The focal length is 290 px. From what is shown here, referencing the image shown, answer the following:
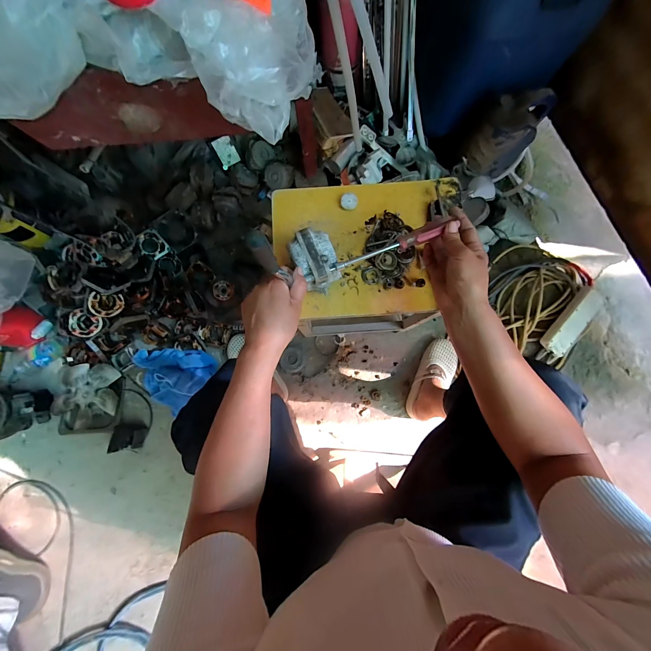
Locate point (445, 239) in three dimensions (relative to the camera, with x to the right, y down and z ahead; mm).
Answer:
(161, -116, 388)

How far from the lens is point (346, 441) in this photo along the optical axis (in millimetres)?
852

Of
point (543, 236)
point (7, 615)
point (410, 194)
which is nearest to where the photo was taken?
point (410, 194)

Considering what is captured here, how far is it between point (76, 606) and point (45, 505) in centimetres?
27.3

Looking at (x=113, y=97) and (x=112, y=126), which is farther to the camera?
(x=112, y=126)

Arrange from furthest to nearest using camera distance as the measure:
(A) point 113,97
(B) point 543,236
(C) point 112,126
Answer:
(B) point 543,236 > (C) point 112,126 > (A) point 113,97

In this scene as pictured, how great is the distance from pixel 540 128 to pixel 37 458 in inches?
76.03

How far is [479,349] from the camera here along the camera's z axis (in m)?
0.35

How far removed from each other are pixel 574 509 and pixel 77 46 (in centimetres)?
63.2

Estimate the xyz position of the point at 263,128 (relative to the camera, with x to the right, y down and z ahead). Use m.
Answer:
(-0.069, -0.221, 0.323)

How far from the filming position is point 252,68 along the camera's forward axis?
265 mm

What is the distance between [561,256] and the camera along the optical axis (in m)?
0.99

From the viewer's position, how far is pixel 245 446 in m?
0.35

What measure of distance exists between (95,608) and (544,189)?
73.39 inches

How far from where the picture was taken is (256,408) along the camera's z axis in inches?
14.15

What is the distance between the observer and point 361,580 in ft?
0.88

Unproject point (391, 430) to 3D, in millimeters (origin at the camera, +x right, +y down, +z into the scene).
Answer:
(196, 309, 850)

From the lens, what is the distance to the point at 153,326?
84.8cm

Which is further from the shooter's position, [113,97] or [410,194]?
[410,194]

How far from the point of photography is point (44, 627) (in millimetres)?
744

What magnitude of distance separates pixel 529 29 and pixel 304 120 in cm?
50.1

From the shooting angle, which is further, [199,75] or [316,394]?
[316,394]

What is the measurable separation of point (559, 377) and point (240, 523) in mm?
462
